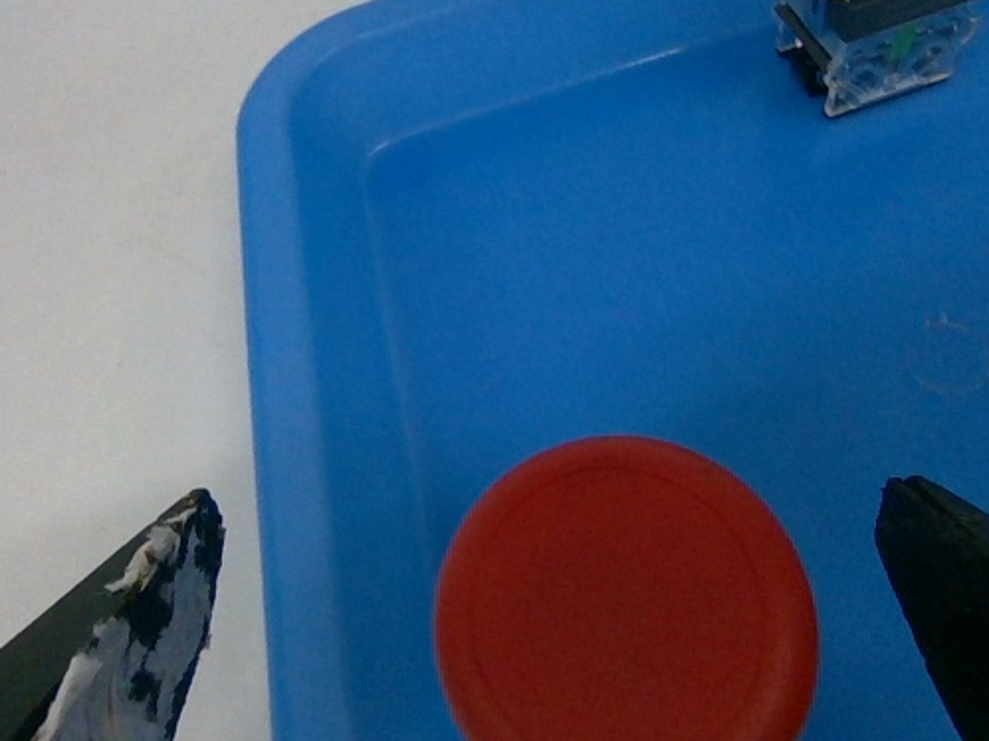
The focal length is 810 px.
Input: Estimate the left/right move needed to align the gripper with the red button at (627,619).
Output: Right 0.5 centimeters.
